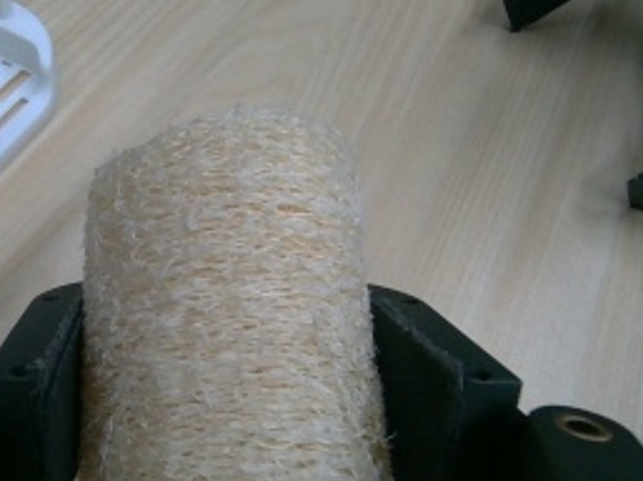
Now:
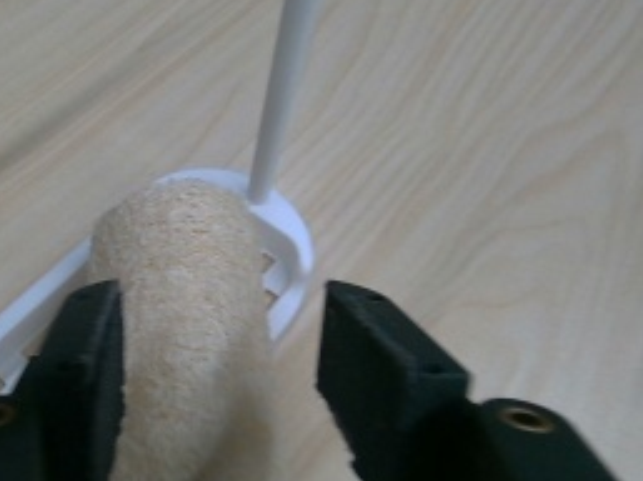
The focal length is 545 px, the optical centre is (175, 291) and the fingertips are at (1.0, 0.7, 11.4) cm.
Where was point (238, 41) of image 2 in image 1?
out of view
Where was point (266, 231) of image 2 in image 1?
[12, 41]
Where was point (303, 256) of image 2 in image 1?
[43, 55]
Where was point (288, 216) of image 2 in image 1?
[32, 25]
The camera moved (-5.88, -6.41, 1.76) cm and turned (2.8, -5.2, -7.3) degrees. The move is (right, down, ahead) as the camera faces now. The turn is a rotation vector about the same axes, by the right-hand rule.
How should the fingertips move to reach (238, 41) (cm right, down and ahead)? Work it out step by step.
In image 1: out of view, so can't triangulate
Depth ≈ 24.6 cm
Right of the camera = (x − centre x) × depth / focal length = (238 − 175) × 24.6 / 545 = 2.8 cm
Down from the camera = (y − centre y) × depth / focal length = (41 − 291) × 24.6 / 545 = -11.3 cm
Offset = (right, down, depth) − fingertips = (2.8, -11.3, 24.6) − (1.0, 0.7, 11.4) = (1.8, -12.0, 13.2) cm
Would closing now pinch that exact spot? no
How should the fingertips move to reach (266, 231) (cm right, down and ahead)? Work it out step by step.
In image 1: (12, 41)
Lens distortion: small
Without the rotation = (12, 41) rotated by (-2.8, 5.2, 7.3) degrees = (97, 62)
Disparity in x = 97 − 266 = -169 px
Pixels from centre = 97 − 175 = -78 px
Depth = (focal length × move right − pixels from centre × move ahead) / disparity = (545 × (-5.88) − (-78) × 1.76) / (-169) = (-3204.6 − (-137.28)) / (-169) = -3067.32 / (-169) = 18.1 cm
Right of the camera = (x − centre x) × depth / focal length = (266 − 175) × 18.1 / 545 = 3.0 cm
Down from the camera = (y − centre y) × depth / focal length = (231 − 291) × 18.1 / 545 = -2.0 cm
Offset = (right, down, depth) − fingertips = (3.0, -2.0, 18.1) − (1.0, 0.7, 11.4) = (2.0, -2.7, 6.7) cm
Would closing now pinch that exact spot? no
